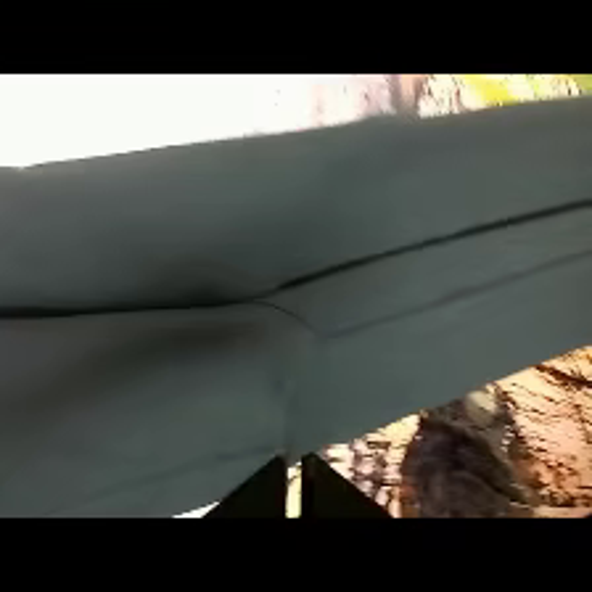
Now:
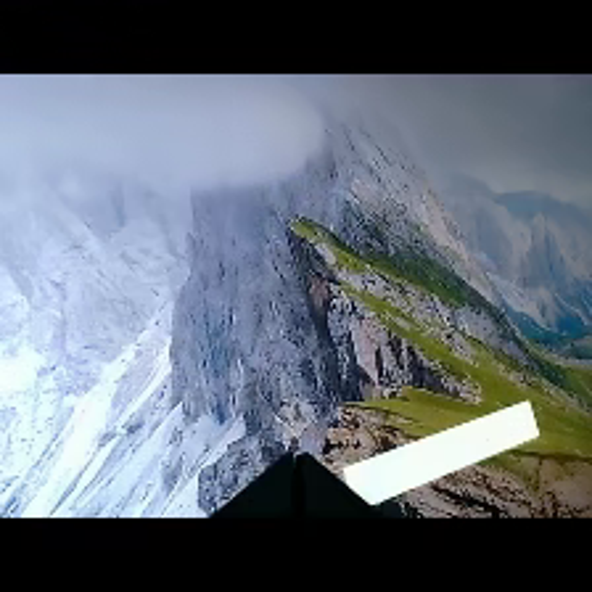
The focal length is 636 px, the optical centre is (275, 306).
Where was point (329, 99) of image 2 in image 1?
out of view
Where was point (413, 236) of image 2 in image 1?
out of view
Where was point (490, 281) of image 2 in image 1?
out of view
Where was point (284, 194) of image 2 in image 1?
out of view
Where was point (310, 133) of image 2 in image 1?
out of view
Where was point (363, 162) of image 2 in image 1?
out of view
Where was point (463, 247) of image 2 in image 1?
out of view
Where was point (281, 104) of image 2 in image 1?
out of view
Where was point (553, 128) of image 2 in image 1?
out of view
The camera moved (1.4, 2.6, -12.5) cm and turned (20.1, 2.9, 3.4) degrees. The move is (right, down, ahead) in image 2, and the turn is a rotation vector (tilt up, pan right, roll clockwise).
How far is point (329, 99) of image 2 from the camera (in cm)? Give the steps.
In image 1: out of view, so can't triangulate
Estimated depth ≈ 55.9 cm
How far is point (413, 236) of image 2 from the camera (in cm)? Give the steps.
In image 1: out of view, so can't triangulate
Estimated depth ≈ 57.6 cm
